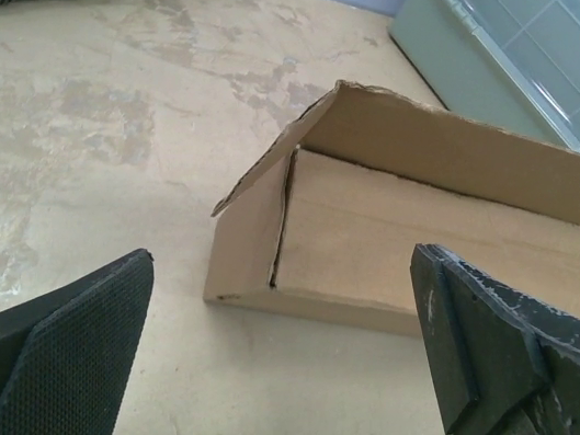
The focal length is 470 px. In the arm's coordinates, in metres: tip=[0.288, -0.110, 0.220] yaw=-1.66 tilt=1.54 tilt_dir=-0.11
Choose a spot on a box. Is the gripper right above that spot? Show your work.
Box: pixel (383, 176)
Spot straight below the gripper: (153, 404)
Gap right in the image ~ 0.055 m
Gap up in the image ~ 0.066 m
Image right, in the arm's axes = (cos(yaw), sin(yaw)) = (cos(-1.66), sin(-1.66)) = (-0.089, -0.996)
Image up, in the arm's axes = (-sin(yaw), cos(yaw)) = (0.996, -0.089)
Move = gap right * image right + gap up * image up = 0.055 * (-0.089, -0.996) + 0.066 * (0.996, -0.089) = (0.061, -0.061) m
New position = tip + move = (0.288, -0.110) + (0.061, -0.061) = (0.349, -0.171) m
Distance to move = sqrt(0.061**2 + (-0.061)**2) = 0.086 m
Lined up (within 0.02 m)? 0.086 >= 0.02, so no
